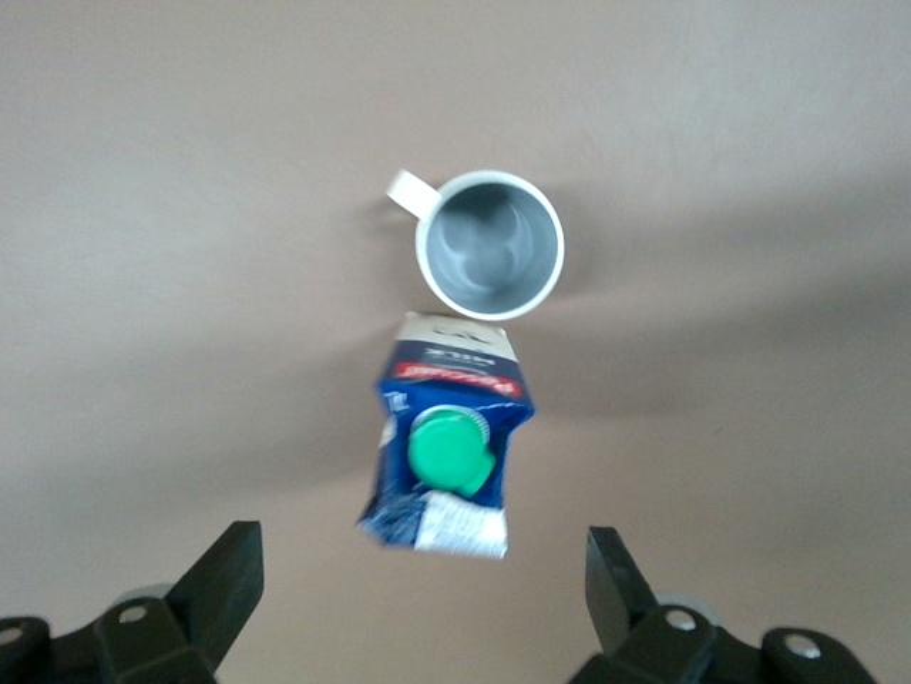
Camera-wise, the cup at (488, 238) or the dark blue gable-top milk carton at (453, 392), which is closer?
(a) the dark blue gable-top milk carton
(b) the cup
(a)
From this photo, how wide is the green cap at (450, 456)?
(a) 2.1 inches
(b) 3.0 inches
(c) 1.1 inches
(d) 1.5 inches
(d)
From this vantage point, how far off is the green cap at (450, 456)?
(a) 9.3 inches
(b) 13.2 inches
(a)
